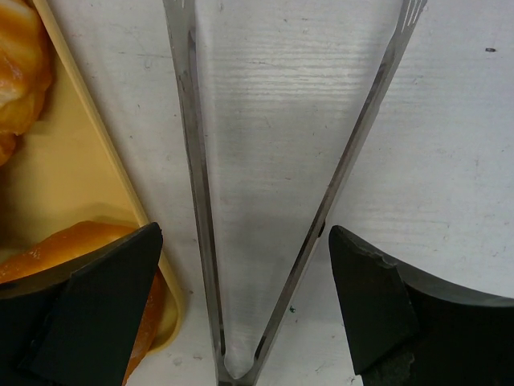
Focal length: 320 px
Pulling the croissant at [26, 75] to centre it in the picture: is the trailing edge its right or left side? left
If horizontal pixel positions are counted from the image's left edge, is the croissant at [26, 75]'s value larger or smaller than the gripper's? smaller
